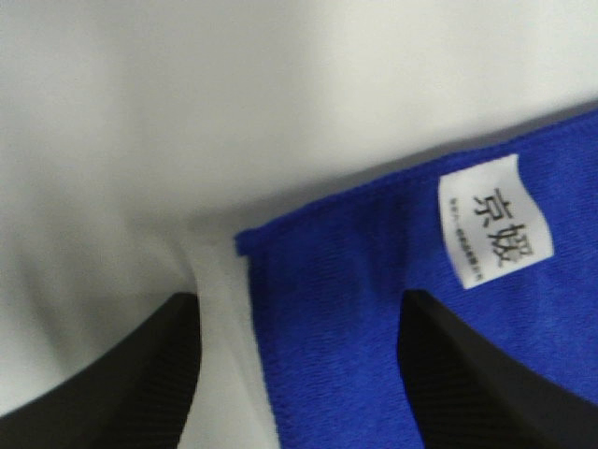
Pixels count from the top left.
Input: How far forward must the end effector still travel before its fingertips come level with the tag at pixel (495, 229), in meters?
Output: Roughly 0.018 m
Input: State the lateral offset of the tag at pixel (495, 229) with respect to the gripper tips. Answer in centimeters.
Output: 5.6 cm right
